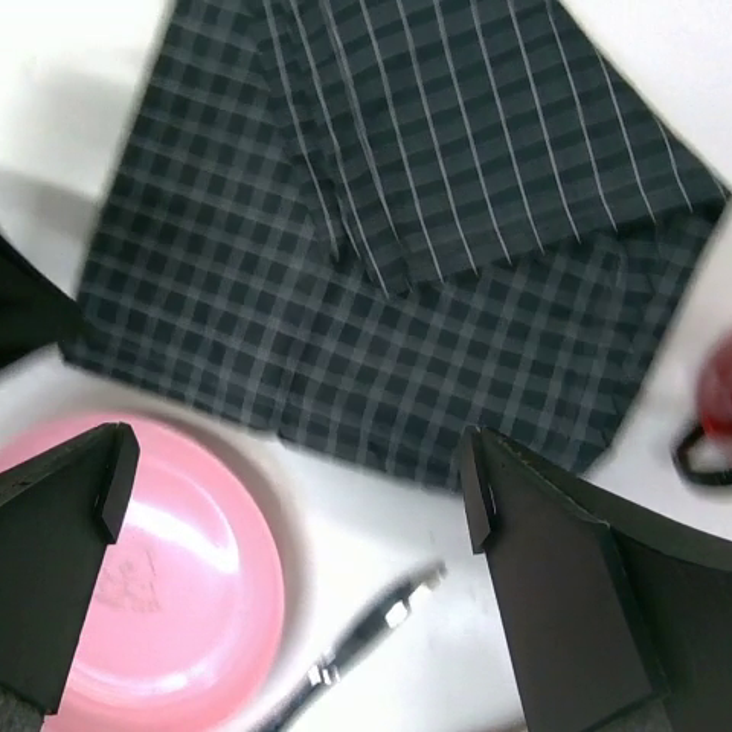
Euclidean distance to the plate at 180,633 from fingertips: 266 mm
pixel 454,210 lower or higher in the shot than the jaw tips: higher
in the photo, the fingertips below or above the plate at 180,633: above
